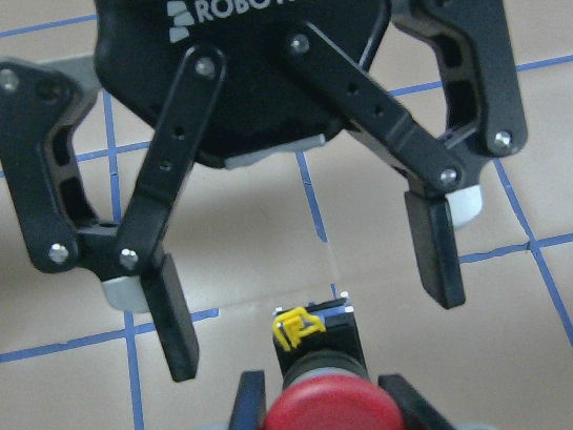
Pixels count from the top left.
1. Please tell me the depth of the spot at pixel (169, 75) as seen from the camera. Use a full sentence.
The camera is separated from the spot at pixel (169, 75) by 13.8 cm.
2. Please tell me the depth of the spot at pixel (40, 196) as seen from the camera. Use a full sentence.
The camera is separated from the spot at pixel (40, 196) by 14.2 cm.
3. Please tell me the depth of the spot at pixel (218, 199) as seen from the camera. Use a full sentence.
The camera is separated from the spot at pixel (218, 199) by 61.2 cm.
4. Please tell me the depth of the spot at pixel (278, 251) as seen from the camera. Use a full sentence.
The camera is separated from the spot at pixel (278, 251) by 58.2 cm.
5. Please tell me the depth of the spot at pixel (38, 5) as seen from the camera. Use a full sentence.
The camera is separated from the spot at pixel (38, 5) by 75.1 cm.
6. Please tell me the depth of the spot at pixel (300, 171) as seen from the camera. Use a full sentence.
The camera is separated from the spot at pixel (300, 171) by 62.3 cm.
